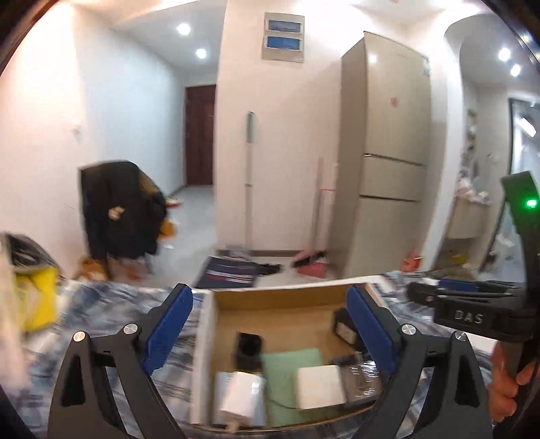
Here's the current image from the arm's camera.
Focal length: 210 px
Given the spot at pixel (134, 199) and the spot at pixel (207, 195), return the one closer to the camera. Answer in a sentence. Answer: Of the spot at pixel (207, 195) and the spot at pixel (134, 199), the one nearer the lens is the spot at pixel (134, 199).
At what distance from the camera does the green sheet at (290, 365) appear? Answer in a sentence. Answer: From the lens, the green sheet at (290, 365) is about 0.20 metres away.
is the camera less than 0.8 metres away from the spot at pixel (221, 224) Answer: no
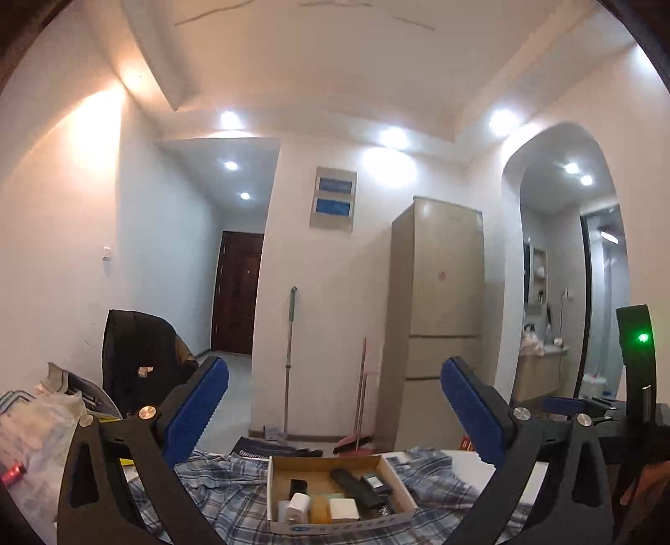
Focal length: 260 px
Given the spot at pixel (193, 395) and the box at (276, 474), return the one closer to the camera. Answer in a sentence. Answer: Of the box at (276, 474) and the spot at pixel (193, 395), the one nearer the lens is the spot at pixel (193, 395).
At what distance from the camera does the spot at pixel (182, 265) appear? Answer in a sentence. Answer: From the lens, the spot at pixel (182, 265) is about 2.88 metres away.
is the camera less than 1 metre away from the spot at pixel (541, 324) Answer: no
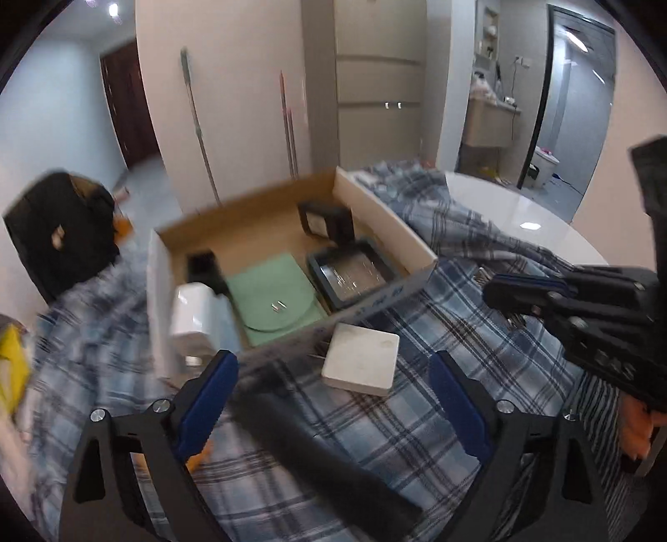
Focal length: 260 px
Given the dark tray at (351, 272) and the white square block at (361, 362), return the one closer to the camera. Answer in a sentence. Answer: Of the white square block at (361, 362) and the dark tray at (351, 272), the one nearer the lens is the white square block.
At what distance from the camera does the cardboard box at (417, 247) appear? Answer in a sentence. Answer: From the lens, the cardboard box at (417, 247) is about 0.23 metres away.
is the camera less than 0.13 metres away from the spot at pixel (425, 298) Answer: no
